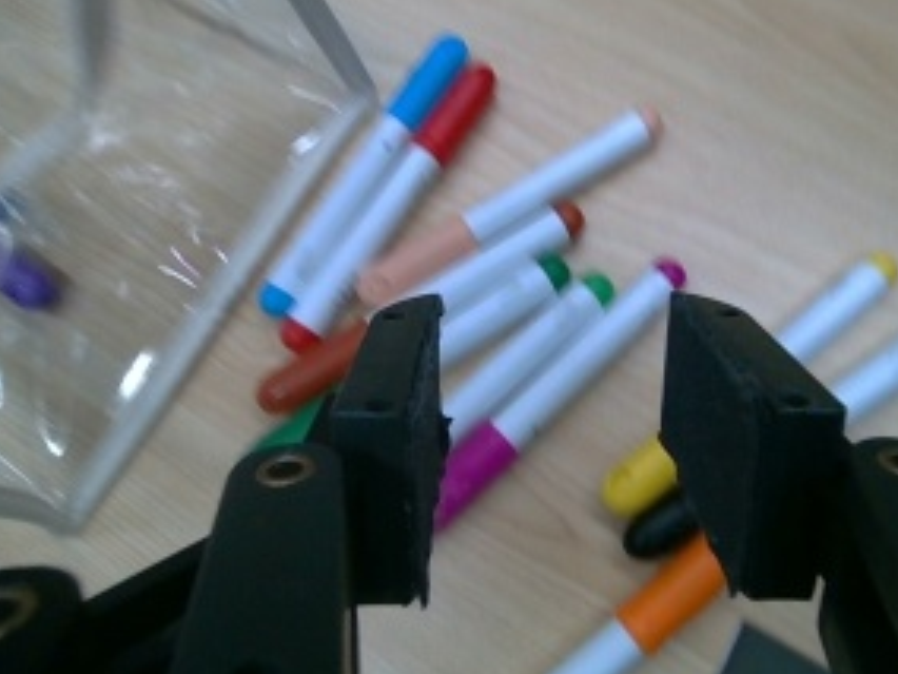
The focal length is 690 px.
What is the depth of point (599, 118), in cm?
28.5
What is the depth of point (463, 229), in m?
0.26
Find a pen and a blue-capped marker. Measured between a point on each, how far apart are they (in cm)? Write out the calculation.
Pen: at (627, 134), depth: about 26.6 cm
Blue-capped marker: at (434, 74), depth: about 27.6 cm
Offset across the image: about 8.0 cm
Depth offset = 27.6 - 26.6 = 1.0 cm
Straight-line distance = sqrt(offset across the image^2 + depth offset^2) = sqrt(8.0^2 + 1.0^2) = 8.1 cm
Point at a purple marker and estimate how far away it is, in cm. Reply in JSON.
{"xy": [485, 454], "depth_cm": 23.2}
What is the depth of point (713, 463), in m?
0.08
